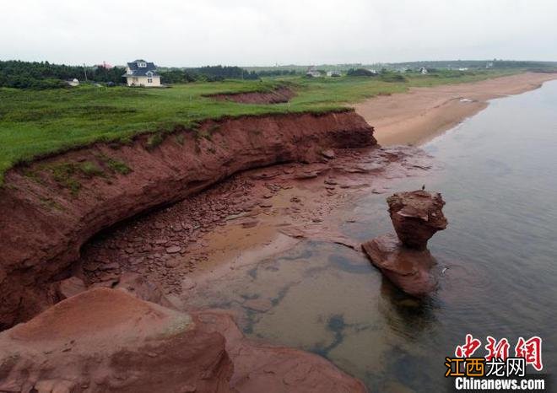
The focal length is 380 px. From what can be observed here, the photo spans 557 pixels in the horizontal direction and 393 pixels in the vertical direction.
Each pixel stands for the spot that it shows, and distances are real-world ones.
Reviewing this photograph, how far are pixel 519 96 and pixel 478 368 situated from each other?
82510 millimetres

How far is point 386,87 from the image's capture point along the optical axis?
74500 millimetres

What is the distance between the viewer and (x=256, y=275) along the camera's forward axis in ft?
44.3

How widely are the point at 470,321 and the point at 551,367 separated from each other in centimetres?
209

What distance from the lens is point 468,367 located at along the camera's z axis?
9594 millimetres

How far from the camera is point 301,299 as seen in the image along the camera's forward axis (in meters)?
12.1

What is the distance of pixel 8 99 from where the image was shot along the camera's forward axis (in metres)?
27.2

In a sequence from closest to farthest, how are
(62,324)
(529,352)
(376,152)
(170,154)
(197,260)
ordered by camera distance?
(62,324), (529,352), (197,260), (170,154), (376,152)

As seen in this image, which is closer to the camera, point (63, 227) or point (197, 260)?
point (63, 227)

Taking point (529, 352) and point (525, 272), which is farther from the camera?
point (525, 272)

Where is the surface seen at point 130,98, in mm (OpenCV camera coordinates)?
(-11686, -7757, 30219)

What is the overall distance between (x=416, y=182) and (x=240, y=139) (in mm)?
11265

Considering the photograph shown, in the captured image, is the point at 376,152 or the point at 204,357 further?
the point at 376,152

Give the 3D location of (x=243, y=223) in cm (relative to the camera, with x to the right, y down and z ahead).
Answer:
(-159, 121, 1738)

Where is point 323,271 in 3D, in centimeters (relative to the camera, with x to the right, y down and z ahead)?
(162, 270, 1371)

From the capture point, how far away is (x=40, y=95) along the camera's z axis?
1171 inches

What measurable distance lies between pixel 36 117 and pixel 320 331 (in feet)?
60.8

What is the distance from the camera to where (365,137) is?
30.4m

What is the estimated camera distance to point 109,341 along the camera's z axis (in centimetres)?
608

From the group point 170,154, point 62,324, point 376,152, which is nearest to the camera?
point 62,324

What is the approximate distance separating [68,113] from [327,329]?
742 inches

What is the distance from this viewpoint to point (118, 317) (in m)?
6.54

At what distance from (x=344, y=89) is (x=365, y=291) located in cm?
5896
